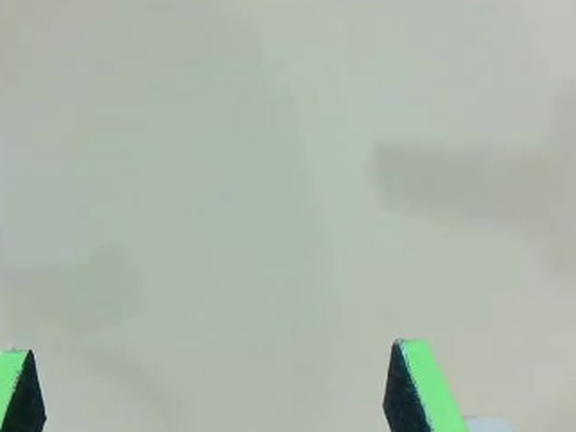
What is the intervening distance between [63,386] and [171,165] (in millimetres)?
197

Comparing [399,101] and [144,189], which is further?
[144,189]

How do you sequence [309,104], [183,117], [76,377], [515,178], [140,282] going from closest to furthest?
[515,178], [309,104], [183,117], [140,282], [76,377]

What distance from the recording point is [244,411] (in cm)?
41.0

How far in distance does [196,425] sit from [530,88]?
0.297 m

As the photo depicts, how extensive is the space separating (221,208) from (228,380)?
11.3cm

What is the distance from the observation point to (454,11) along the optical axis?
1.046 ft

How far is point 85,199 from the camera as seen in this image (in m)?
0.413

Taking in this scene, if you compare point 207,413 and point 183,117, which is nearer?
point 183,117

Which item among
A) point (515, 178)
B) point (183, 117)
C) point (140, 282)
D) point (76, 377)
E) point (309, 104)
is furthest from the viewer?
point (76, 377)

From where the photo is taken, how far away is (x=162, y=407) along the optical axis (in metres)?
0.430

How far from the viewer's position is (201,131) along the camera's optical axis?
377 mm

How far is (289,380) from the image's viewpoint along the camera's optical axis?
395mm

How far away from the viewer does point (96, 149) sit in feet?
1.320

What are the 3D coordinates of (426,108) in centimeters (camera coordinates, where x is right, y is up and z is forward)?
(7.3, 5.6, 33.5)

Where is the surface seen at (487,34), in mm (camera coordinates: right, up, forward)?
(104, 91, 317)

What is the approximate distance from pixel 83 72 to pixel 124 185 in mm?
78

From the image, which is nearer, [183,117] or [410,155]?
[410,155]

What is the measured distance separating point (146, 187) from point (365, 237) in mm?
138

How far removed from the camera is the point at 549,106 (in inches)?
12.41

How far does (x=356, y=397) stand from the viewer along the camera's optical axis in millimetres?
383

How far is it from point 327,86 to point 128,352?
224 millimetres

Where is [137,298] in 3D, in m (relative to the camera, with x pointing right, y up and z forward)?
(-0.098, -0.055, 0.417)
